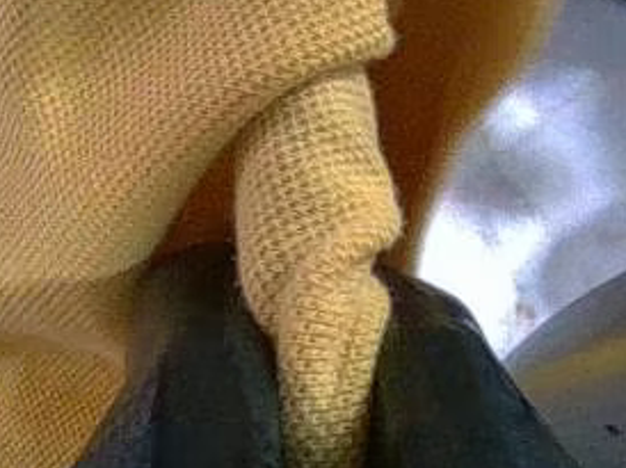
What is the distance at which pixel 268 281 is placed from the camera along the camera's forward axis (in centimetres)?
7.1

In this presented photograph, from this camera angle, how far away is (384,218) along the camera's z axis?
0.236ft

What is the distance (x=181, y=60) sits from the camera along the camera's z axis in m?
0.077

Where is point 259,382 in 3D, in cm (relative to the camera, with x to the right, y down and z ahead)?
(-0.4, 1.1, 6.6)

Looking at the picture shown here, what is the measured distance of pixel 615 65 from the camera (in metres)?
1.073

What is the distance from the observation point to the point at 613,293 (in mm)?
371

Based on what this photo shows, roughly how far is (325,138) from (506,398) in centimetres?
2.4

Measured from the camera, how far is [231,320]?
2.80 inches

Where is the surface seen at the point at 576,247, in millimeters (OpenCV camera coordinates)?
(255, 14, 930)

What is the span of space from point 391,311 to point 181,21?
3.0 cm

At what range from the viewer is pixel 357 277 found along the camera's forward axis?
0.229ft

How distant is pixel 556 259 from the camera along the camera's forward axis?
920 mm

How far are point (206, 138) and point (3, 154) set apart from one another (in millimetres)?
29

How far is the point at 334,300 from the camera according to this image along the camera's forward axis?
0.068 metres

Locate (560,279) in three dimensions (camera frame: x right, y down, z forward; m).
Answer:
(0.235, 0.044, 0.910)

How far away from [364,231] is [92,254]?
2.9cm
